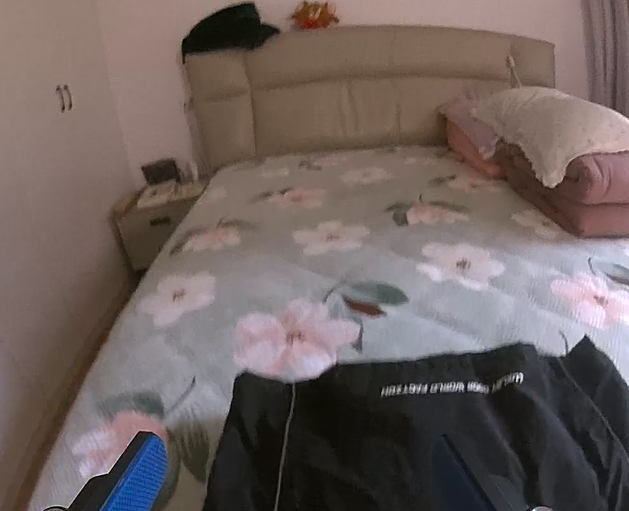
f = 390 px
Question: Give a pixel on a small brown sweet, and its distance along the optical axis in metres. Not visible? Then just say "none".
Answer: none

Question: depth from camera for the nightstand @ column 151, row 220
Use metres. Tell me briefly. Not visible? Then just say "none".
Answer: Looks like 1.80 m.

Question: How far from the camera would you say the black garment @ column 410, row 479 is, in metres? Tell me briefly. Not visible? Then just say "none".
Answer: 0.27 m.

